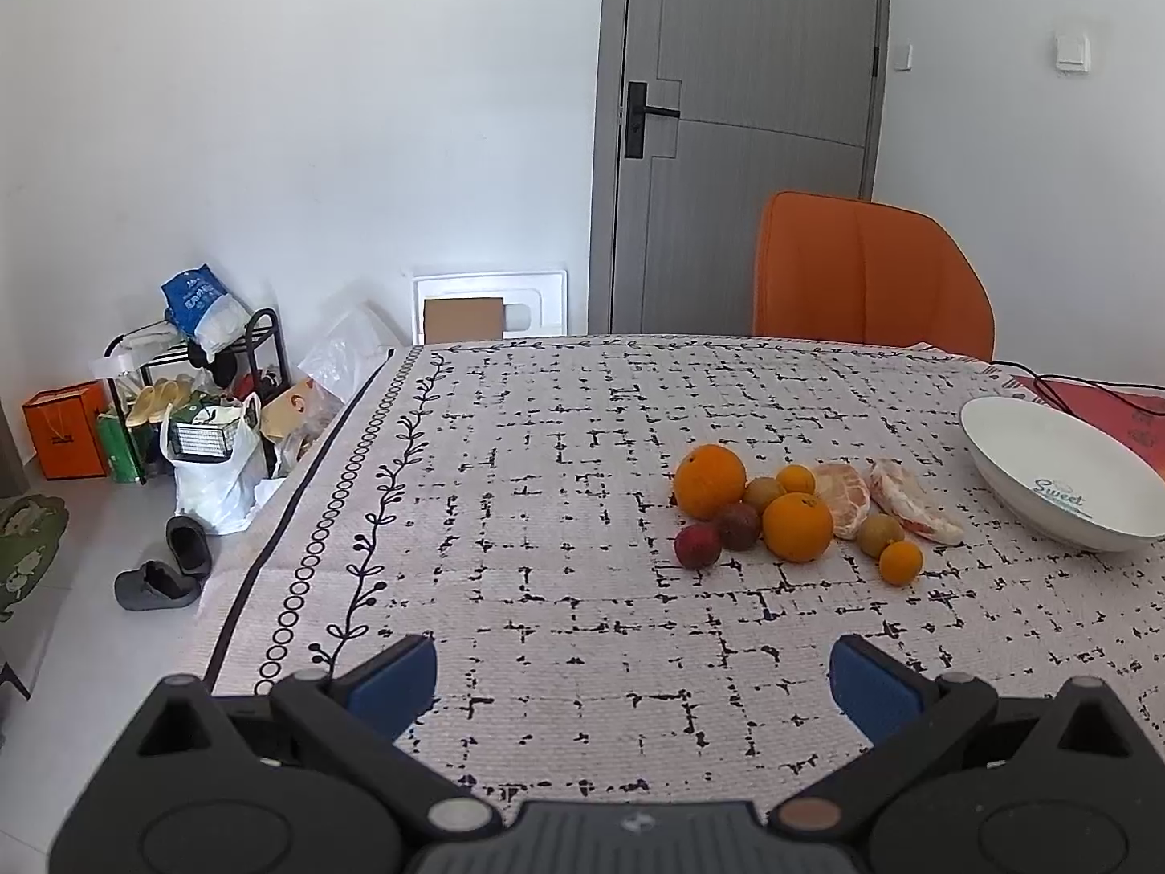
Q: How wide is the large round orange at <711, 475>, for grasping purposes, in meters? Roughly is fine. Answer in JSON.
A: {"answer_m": 0.04}
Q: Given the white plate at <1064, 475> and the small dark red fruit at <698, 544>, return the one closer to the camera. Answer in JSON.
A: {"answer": "small dark red fruit"}
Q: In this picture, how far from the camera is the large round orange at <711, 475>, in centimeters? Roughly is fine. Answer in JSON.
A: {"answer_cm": 33}
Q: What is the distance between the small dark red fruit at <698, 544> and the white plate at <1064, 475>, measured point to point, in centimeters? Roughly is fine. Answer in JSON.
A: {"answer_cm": 35}
